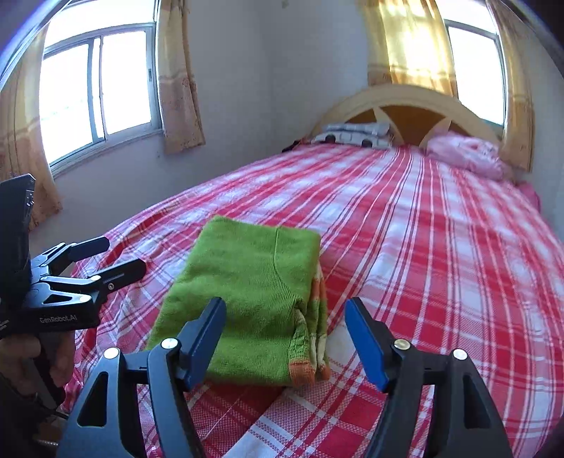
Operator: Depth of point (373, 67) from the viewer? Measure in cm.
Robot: 122.5 centimetres
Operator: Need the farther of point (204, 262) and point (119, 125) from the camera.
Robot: Point (119, 125)
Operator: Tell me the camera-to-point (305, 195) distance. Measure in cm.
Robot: 59.8 centimetres
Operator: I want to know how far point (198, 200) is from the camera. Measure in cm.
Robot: 65.4 centimetres
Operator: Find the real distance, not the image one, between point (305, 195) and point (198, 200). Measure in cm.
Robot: 34.2 centimetres
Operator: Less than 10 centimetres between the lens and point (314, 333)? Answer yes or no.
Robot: No
